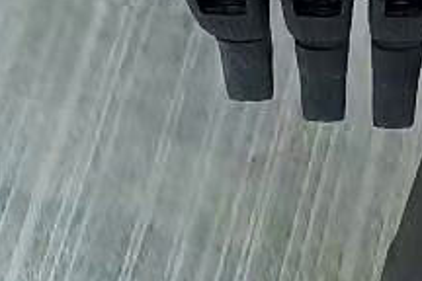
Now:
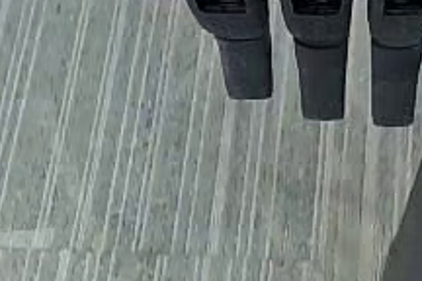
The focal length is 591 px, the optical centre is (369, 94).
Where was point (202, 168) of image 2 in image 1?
out of view
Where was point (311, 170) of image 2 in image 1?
out of view
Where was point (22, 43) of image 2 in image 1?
out of view
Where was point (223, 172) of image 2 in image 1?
out of view
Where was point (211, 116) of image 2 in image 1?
out of view
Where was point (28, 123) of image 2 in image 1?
out of view
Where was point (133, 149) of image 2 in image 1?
out of view
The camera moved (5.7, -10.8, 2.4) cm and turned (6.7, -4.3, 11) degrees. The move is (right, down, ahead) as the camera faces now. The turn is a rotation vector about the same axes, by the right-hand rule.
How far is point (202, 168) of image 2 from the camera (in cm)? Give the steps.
In image 1: out of view, so can't triangulate
Estimated depth ~ 50.8 cm
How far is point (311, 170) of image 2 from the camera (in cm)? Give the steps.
In image 1: out of view, so can't triangulate
Estimated depth ~ 50.1 cm
